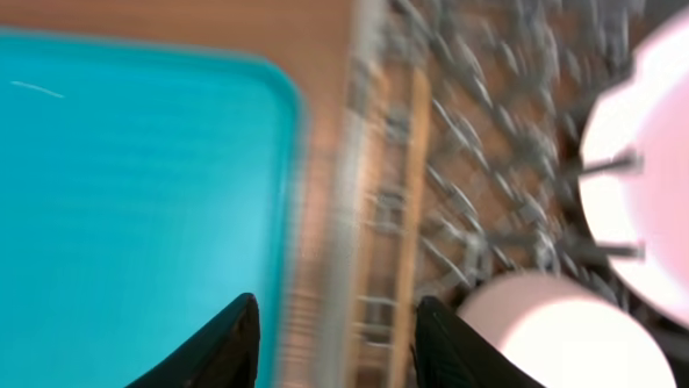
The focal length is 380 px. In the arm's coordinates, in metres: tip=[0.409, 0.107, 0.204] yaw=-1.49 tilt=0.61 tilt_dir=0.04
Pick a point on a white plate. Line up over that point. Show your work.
White plate: pixel (647, 208)
Going straight down, the gripper lands at: (330, 269)
Error right in the image ≈ 0.206 m
Error up in the image ≈ 0.043 m
Image right, in the arm's axes = (cos(yaw), sin(yaw)) = (cos(-1.49), sin(-1.49)) = (0.081, -0.997)
Image up, in the arm's axes = (-sin(yaw), cos(yaw)) = (0.997, 0.081)
Move = error right × image right + error up × image up = 0.206 × (0.081, -0.997) + 0.043 × (0.997, 0.081) = (0.060, -0.202) m
Target = tip + move = (0.409, 0.107) + (0.060, -0.202) = (0.469, -0.095) m
Distance to move = √(0.060² + (-0.202)²) = 0.211 m
Lined up before moving (within 0.02 m)? 0.211 ≥ 0.02, so no
